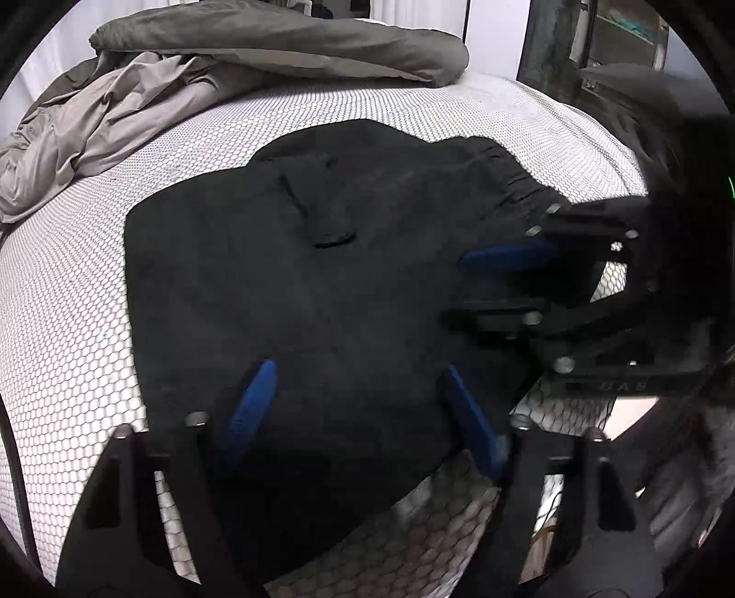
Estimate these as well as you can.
Estimate depth: the spot at pixel column 404, row 411. Round it.
It's 0.13 m away.
Tell me how much more distant the spot at pixel column 142, row 179 is than the spot at pixel column 455, row 469. Round it.
Roughly 0.20 m farther from the camera.
distance from camera to the spot at pixel column 276, row 304? Round it.
It's roughly 0.15 m from the lens.
Depth of the spot at pixel column 355, row 342 from the viewer? Round it.
Roughly 0.15 m.
How far is the spot at pixel column 359, row 371 from me, looking through this camera? Round it.
Looks like 0.14 m.
Camera distance of the spot at pixel column 240, row 332? Round it.
Roughly 0.14 m from the viewpoint.
